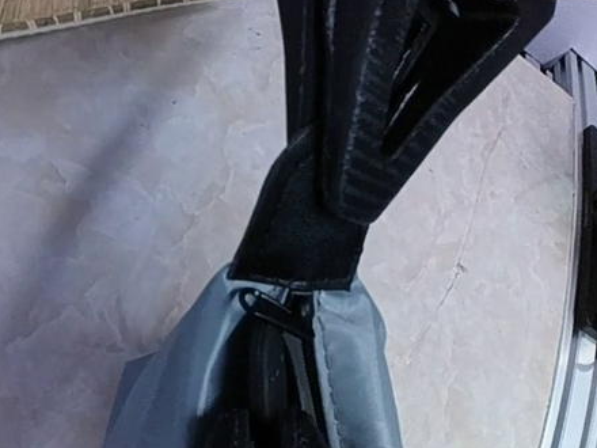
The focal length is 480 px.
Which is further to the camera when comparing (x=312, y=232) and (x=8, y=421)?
(x=8, y=421)

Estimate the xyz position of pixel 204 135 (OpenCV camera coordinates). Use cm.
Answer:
(-4.9, -4.6, 24.2)

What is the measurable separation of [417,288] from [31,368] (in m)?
0.194

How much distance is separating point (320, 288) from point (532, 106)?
1.117 feet

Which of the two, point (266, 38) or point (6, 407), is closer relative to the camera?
point (6, 407)

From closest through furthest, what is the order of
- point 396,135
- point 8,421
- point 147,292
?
1. point 396,135
2. point 8,421
3. point 147,292

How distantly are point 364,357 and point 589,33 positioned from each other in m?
0.489

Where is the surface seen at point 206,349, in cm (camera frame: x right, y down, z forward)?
(-1.9, 2.6, 9.6)

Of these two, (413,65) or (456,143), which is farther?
(456,143)

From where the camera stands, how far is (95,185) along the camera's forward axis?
0.211 meters

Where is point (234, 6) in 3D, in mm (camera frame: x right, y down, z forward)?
(-40, -140, 285)

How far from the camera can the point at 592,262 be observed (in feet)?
1.004

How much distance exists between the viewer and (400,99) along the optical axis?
0.100 m

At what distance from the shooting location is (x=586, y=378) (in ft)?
0.914

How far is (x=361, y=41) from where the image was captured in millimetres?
79

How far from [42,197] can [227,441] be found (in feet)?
0.548

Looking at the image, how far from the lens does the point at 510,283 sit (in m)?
0.282

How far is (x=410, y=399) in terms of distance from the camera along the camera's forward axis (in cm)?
22.9

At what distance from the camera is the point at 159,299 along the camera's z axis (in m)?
0.203

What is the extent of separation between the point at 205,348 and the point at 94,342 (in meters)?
0.115

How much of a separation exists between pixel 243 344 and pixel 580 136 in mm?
400

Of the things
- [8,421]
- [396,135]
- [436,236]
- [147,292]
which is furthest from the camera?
[436,236]

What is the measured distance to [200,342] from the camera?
9.7 cm
